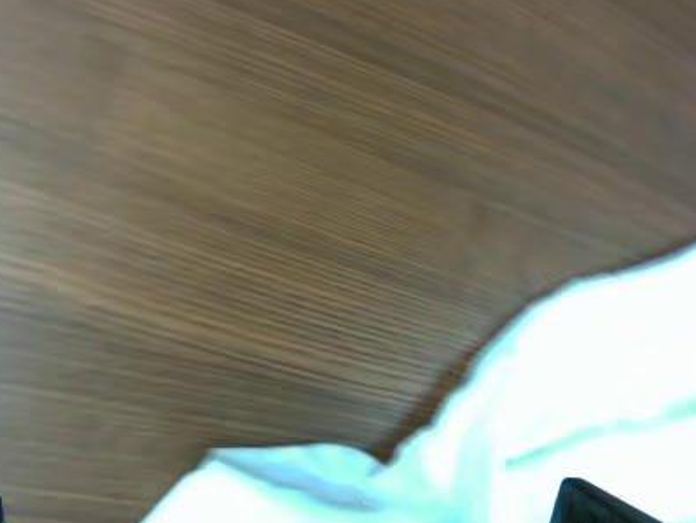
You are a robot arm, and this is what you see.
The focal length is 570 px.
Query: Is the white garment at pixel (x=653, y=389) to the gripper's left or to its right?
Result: right
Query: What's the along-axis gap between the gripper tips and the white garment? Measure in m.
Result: 0.168
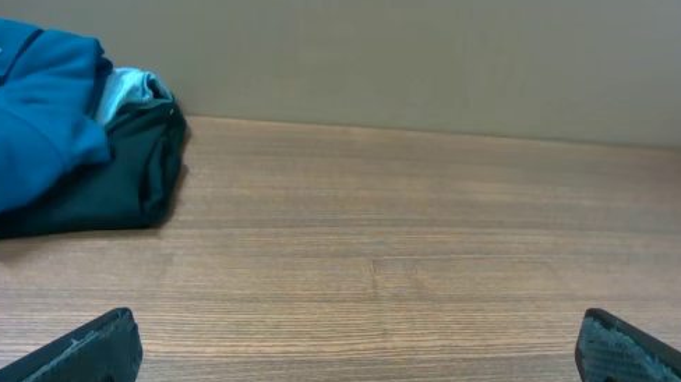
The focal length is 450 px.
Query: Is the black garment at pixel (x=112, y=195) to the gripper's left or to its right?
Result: left
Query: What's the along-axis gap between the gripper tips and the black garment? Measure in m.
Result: 0.248
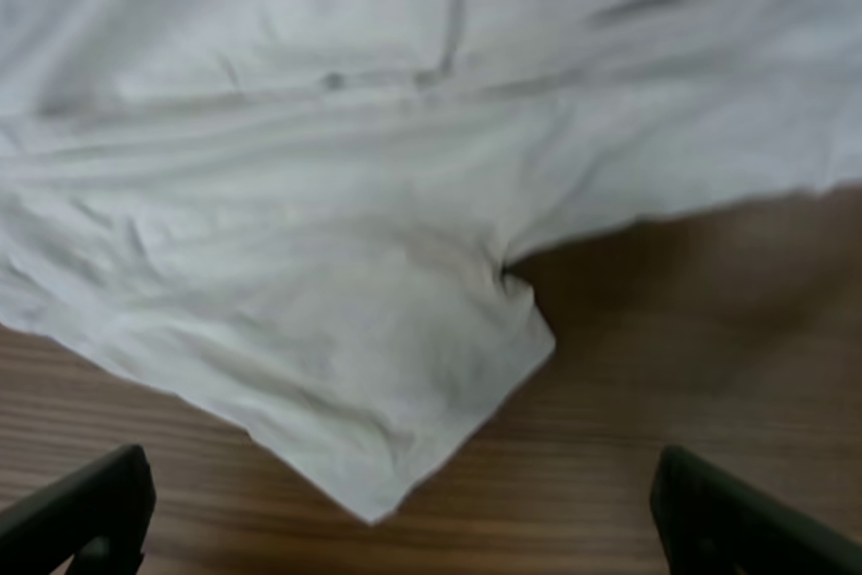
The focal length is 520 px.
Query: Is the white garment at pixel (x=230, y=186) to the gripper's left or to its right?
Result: left
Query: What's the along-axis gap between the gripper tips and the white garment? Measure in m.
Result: 0.177
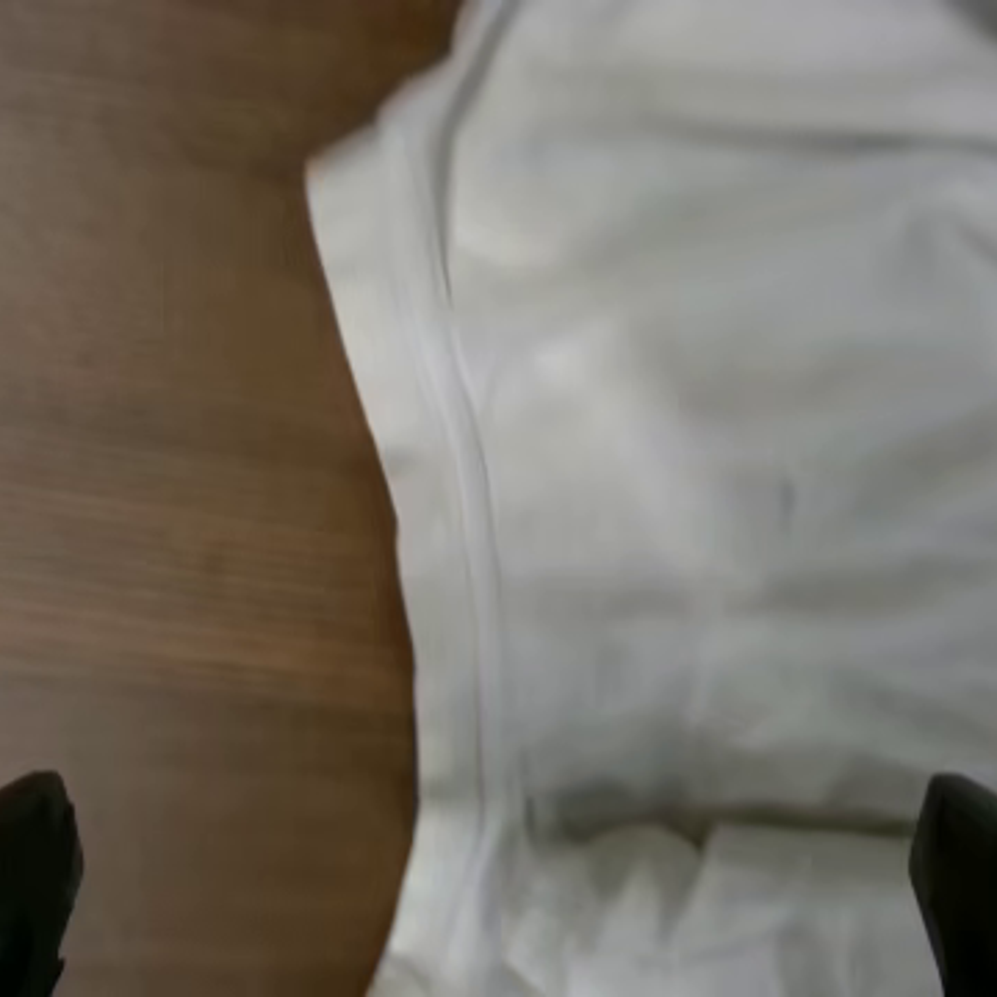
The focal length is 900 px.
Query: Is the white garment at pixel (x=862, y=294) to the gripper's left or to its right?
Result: right
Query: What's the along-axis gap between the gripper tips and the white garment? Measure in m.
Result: 0.116
